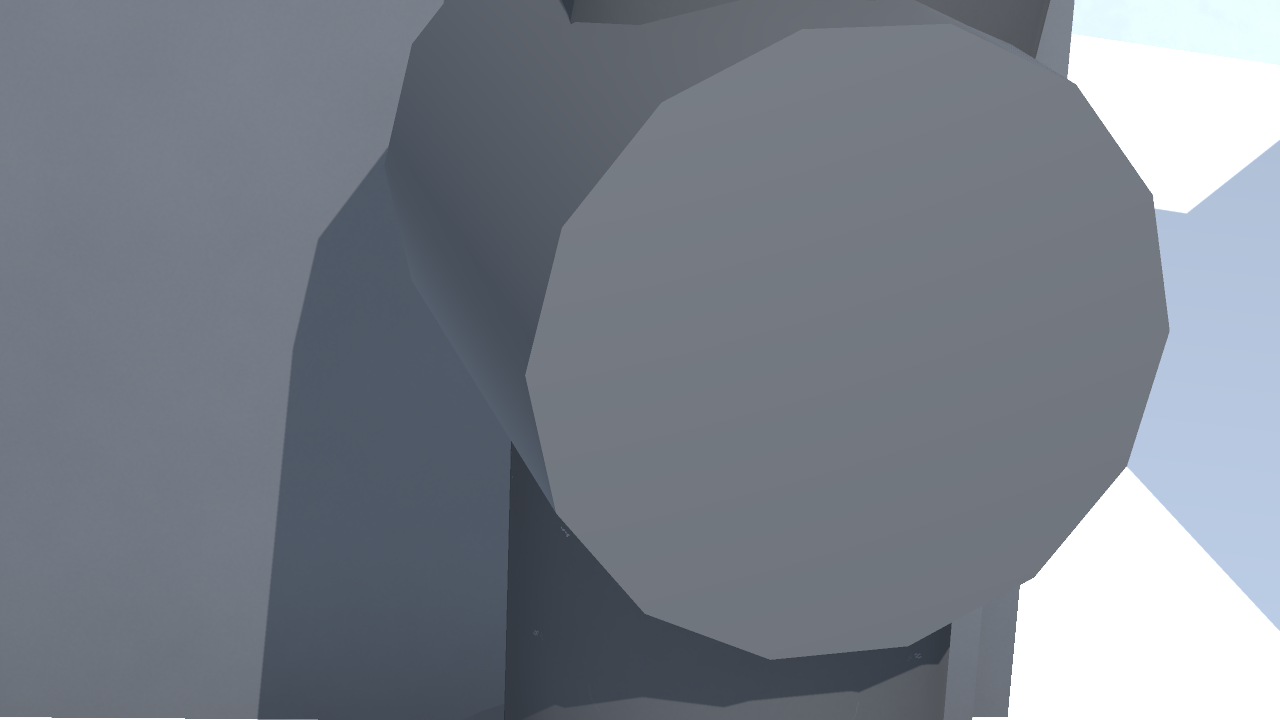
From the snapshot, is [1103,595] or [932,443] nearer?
[932,443]

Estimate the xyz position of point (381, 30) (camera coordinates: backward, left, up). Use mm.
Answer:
(-554, 51, 65)

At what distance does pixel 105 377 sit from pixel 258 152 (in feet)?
0.19

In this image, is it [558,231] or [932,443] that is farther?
[932,443]

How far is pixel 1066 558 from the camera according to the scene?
27.60 inches

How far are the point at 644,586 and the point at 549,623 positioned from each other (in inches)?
1.82

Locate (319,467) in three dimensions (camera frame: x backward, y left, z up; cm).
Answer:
(-58.5, 6.7, -2.2)

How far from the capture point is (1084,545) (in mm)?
709

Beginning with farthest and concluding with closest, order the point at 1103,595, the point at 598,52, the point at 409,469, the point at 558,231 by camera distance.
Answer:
the point at 1103,595 > the point at 409,469 > the point at 598,52 > the point at 558,231

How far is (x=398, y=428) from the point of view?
0.58 m

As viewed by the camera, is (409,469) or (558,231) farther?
(409,469)

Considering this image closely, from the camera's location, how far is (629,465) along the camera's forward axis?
1.332ft

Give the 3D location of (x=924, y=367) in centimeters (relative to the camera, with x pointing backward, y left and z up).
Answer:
(-41.4, -4.2, -0.1)

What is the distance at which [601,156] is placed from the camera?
39.4 cm

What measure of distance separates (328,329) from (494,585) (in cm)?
6.7

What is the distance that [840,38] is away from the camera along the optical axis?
39.2cm

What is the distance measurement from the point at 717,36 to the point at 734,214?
2.6 centimetres

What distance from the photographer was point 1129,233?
1.362 feet

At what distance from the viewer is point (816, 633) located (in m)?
0.42

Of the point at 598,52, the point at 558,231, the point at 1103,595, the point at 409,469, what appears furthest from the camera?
the point at 1103,595

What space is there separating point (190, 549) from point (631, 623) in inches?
6.78

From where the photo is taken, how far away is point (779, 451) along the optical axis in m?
0.41

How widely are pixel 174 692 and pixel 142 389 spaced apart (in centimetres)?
6.9
